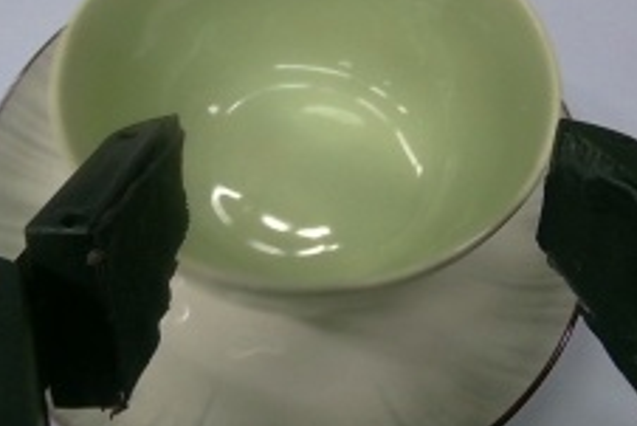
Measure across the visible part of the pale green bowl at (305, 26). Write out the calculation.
Actual size ≈ 12.0 cm
Opposite edges: (54, 97), (559, 97)
Apparent size = 559 - 54 = 505 px
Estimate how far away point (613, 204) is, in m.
0.081
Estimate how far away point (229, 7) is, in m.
0.197
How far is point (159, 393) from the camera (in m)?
0.166
